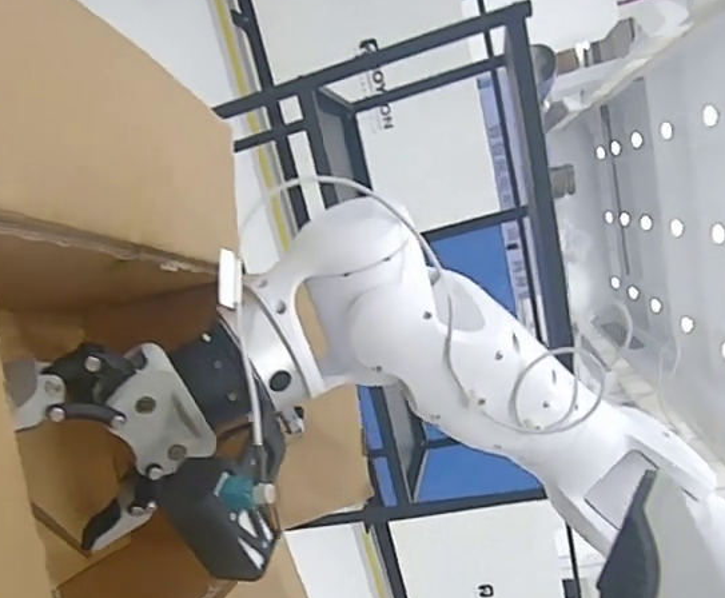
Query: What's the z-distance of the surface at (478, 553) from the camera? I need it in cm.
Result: Somewhere near 334.9 cm.
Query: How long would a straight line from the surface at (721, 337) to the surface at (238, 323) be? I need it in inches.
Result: Around 256.3 in, point to point.
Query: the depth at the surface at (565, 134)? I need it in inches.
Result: Estimated at 256.8 in.
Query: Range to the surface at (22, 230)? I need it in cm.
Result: Somewhere near 29.2 cm.
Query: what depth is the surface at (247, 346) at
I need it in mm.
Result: Around 366 mm.
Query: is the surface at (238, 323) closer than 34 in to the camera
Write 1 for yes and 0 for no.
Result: 1
